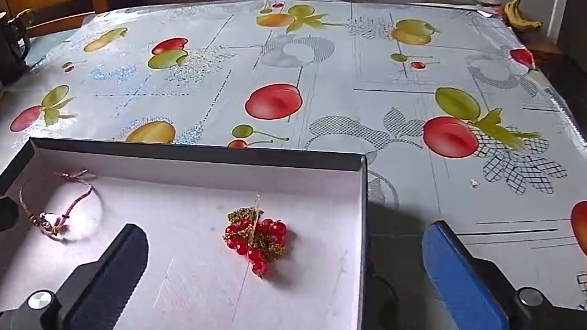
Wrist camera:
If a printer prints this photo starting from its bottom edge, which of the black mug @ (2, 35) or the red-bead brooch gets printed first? The red-bead brooch
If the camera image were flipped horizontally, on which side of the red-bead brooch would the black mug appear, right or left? Right
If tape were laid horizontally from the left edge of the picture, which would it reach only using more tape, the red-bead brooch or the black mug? The red-bead brooch
